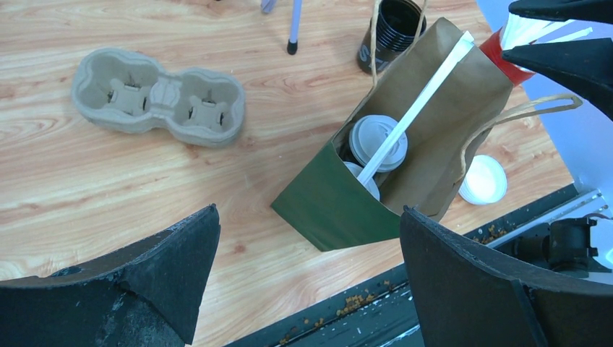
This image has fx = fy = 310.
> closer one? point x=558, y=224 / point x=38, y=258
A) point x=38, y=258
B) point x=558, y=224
A
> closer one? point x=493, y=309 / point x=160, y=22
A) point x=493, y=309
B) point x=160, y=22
A
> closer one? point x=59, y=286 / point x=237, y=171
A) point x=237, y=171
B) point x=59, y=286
B
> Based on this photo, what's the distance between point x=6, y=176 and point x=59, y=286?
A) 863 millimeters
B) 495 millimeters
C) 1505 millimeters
B
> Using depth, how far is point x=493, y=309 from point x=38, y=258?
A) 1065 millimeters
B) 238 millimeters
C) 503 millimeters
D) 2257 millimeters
C
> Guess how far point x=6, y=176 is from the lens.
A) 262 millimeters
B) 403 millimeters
B
